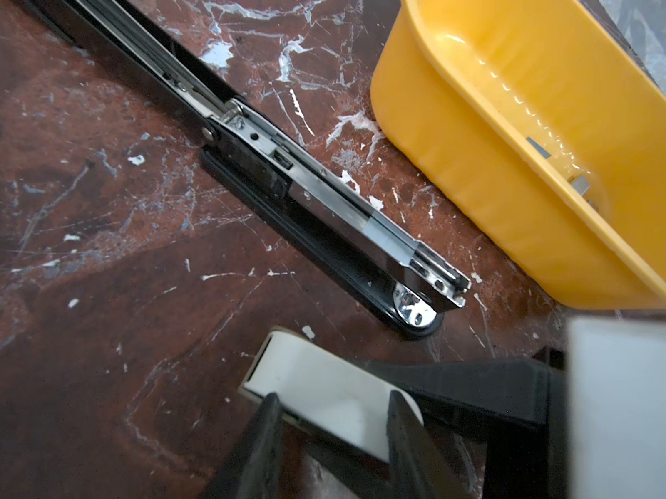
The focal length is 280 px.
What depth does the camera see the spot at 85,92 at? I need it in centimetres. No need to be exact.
About 13 cm
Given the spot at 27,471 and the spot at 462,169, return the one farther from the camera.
The spot at 462,169
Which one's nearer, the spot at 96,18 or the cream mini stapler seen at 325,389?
The cream mini stapler seen at 325,389
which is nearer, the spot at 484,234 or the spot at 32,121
The spot at 32,121
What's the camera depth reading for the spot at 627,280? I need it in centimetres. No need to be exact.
About 15 cm
